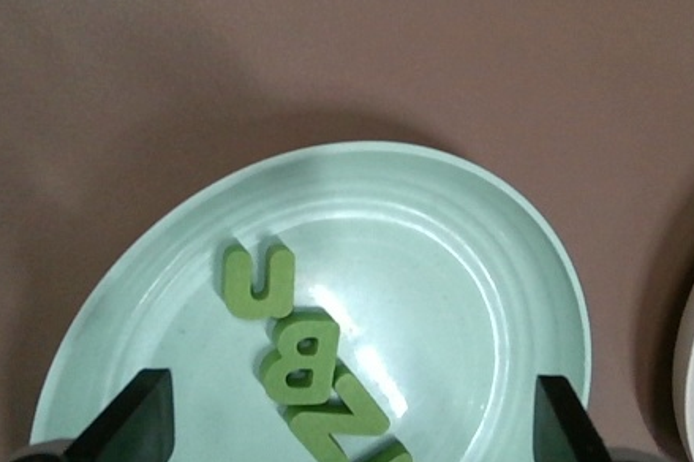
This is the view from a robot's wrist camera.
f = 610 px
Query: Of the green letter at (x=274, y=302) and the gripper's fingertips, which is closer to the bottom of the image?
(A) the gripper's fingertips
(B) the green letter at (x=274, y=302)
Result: (A)
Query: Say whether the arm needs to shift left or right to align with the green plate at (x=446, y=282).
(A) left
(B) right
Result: (B)
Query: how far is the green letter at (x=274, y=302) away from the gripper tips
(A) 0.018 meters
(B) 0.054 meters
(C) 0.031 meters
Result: (B)
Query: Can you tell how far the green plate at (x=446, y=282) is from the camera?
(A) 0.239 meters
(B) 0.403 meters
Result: (A)
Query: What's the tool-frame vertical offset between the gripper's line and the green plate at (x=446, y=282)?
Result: 0.012 meters up.
